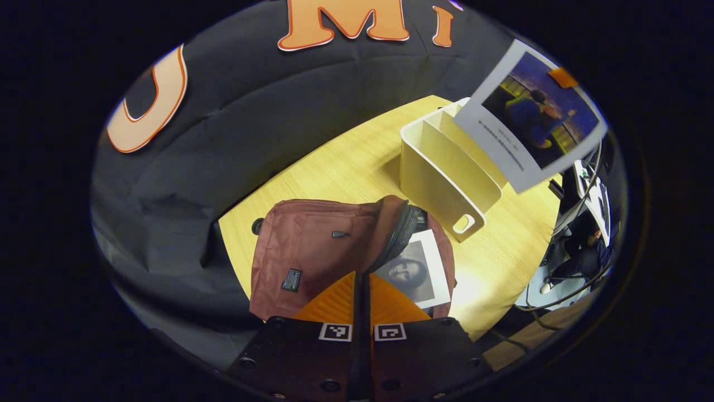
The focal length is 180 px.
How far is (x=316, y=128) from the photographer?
42.3cm

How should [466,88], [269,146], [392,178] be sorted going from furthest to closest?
[466,88] > [392,178] > [269,146]

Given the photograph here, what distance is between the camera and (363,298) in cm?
10.2

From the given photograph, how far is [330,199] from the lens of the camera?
1.427 ft

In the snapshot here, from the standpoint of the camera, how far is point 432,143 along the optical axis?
12.53 inches

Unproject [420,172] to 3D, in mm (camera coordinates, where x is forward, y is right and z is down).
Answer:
(300, 114, -64)

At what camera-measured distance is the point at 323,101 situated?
14.06 inches

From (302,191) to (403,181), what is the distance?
25.4 cm

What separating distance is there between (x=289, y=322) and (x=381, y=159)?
0.477 metres

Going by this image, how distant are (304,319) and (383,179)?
41.4 cm

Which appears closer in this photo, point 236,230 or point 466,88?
point 236,230

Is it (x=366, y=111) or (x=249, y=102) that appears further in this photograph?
(x=366, y=111)

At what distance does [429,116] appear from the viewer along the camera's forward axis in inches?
11.81

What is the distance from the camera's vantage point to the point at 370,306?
0.090m

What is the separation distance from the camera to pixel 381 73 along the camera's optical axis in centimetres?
35.8

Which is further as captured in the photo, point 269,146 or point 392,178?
point 392,178

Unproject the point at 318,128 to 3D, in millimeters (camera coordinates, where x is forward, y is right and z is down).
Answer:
(429, -100, -230)

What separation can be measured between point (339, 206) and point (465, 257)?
28.8 centimetres

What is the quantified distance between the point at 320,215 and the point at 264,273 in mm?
158

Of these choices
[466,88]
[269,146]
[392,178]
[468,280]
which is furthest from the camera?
[466,88]

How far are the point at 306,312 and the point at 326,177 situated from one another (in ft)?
1.367

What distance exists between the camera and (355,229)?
0.303 metres

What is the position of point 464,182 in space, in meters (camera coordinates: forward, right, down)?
(0.312, 0.218, -0.051)
